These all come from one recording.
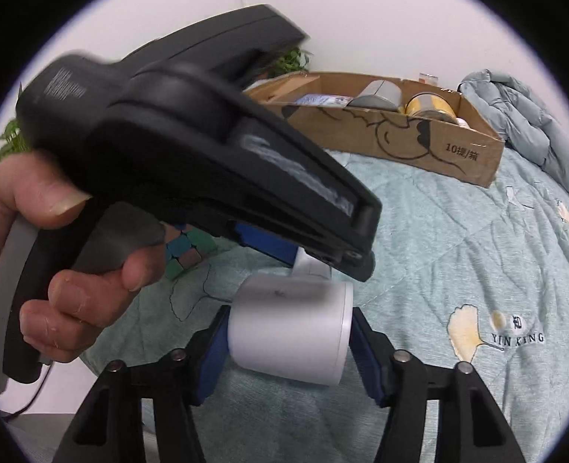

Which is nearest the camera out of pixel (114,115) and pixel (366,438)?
pixel (114,115)

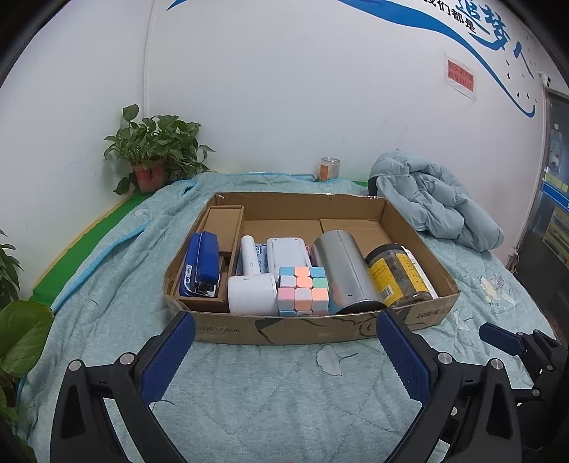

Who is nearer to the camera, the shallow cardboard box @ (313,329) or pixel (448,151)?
shallow cardboard box @ (313,329)

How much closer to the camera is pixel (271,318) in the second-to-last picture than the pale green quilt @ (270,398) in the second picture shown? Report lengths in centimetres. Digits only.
12

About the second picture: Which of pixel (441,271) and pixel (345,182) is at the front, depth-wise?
pixel (441,271)

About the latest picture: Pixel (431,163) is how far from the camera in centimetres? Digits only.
53

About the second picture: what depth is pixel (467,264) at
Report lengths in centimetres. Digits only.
43

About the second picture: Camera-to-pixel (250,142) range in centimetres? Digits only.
89

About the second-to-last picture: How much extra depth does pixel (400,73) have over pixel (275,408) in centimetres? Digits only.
63

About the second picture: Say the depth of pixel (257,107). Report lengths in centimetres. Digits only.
81

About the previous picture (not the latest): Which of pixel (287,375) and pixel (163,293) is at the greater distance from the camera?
pixel (163,293)

